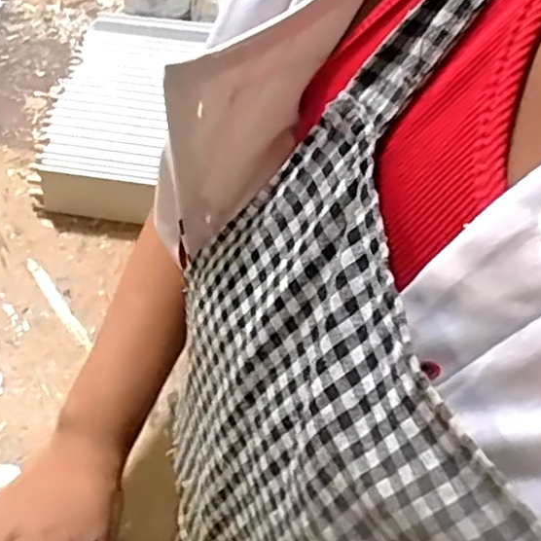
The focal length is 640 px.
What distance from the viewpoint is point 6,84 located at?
805 mm

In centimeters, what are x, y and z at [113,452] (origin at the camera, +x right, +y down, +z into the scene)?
(-10.5, 12.0, 42.8)

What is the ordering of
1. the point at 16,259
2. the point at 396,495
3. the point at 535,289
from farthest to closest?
1. the point at 16,259
2. the point at 396,495
3. the point at 535,289

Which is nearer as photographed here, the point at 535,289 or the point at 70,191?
the point at 535,289

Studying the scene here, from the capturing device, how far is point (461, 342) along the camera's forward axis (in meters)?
0.20

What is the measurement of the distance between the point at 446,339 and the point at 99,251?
50.5 cm

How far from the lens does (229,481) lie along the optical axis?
0.31m

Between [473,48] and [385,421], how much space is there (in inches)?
4.65

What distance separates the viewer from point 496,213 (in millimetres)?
190

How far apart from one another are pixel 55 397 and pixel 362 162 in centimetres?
41.8

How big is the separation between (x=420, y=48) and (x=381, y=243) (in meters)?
0.07

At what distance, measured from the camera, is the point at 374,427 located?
0.22 metres

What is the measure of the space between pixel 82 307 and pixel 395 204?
45.5cm

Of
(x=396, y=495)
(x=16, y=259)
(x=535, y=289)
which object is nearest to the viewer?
(x=535, y=289)

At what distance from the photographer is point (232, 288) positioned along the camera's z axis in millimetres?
294

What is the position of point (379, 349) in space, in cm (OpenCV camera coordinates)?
(3.3, 2.4, 21.8)

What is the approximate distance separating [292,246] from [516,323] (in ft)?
0.31

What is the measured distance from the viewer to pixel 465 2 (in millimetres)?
209

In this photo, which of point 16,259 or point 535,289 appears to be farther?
point 16,259

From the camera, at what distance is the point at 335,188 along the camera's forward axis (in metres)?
0.24

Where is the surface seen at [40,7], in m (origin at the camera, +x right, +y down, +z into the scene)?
(-0.361, -0.417, 0.938)

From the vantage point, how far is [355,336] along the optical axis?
0.747 ft
